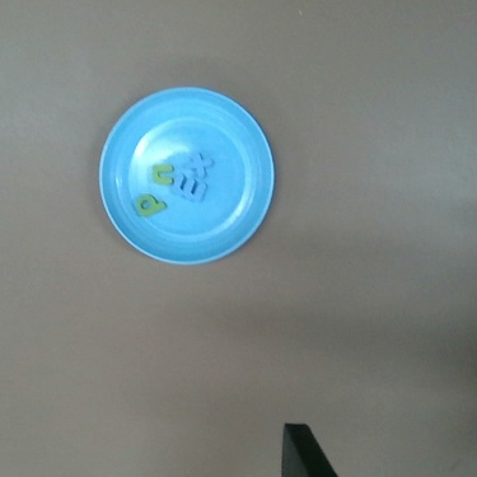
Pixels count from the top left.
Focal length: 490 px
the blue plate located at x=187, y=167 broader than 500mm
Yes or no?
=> No.
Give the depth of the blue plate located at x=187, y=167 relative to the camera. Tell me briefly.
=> Looks like 579mm.
